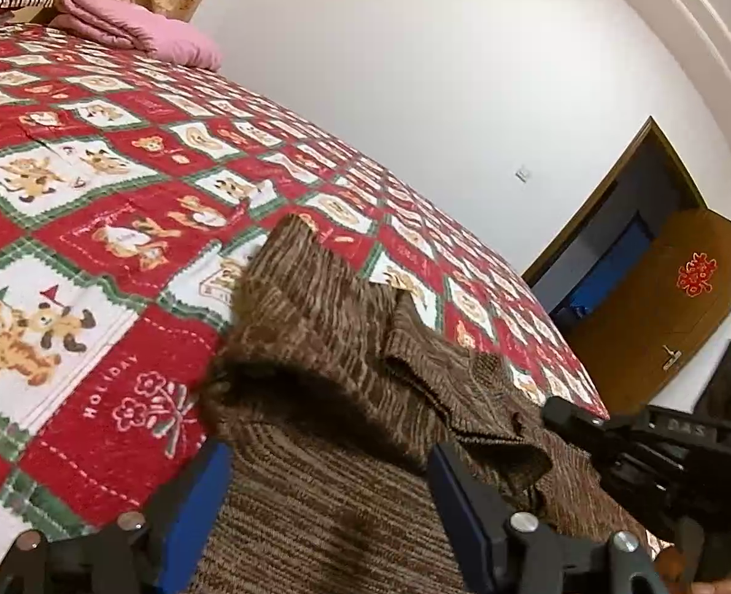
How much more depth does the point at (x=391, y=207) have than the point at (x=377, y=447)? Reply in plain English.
Around 20.3 inches, I think.
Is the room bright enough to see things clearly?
Yes, the room is lit well enough to make things out, though the image looks a little soft.
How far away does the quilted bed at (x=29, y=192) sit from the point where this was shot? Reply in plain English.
That's 5.7 inches.
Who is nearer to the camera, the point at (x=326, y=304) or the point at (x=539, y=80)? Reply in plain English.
The point at (x=326, y=304) is closer.
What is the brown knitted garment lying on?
It is lying on the bed's red, white and green patterned cover.
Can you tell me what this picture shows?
A brown knitted garment lies on a bed with a red, white and green patterned cover, with gripper parts in the foreground and a white wall and an open brown door behind.
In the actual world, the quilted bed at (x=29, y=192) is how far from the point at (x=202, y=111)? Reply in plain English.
It's about 15.9 inches.
